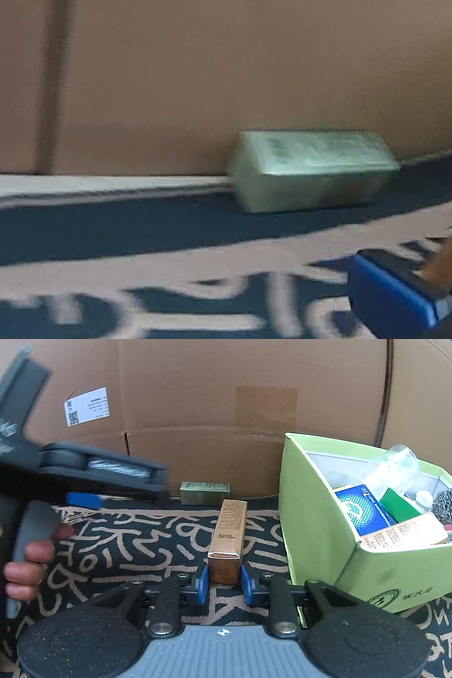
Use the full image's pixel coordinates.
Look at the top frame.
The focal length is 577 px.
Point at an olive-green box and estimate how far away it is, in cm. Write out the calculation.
Position in the image: (317, 169)
Edge pixels: (312, 130), (314, 209)
Size in pixels = sqrt((314 - 312)^2 + (209 - 130)^2) = 79 px
True size: about 3.6 cm
Distance from the camera = focal length * true size / size in pixels = 577 * 3.6 / 79 = 26.3 cm
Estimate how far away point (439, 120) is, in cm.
28.6
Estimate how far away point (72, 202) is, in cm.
22.9
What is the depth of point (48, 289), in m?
0.196
